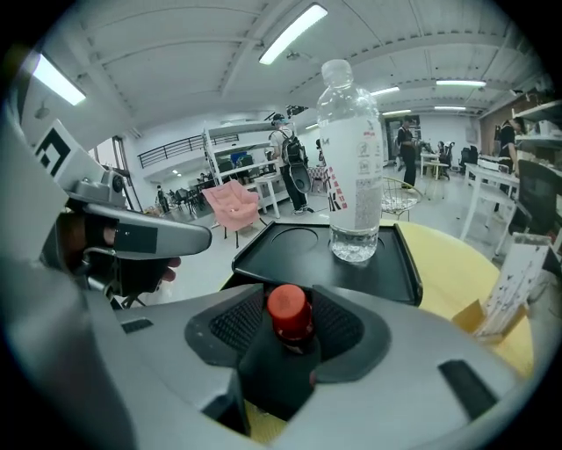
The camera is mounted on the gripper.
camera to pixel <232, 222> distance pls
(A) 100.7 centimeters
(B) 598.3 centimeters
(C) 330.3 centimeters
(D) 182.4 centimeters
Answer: D
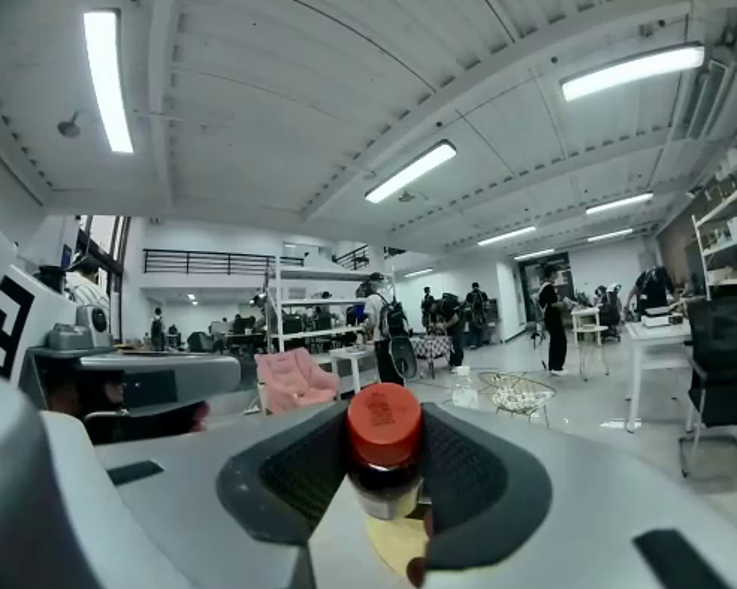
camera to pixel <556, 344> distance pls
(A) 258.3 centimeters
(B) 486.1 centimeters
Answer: A
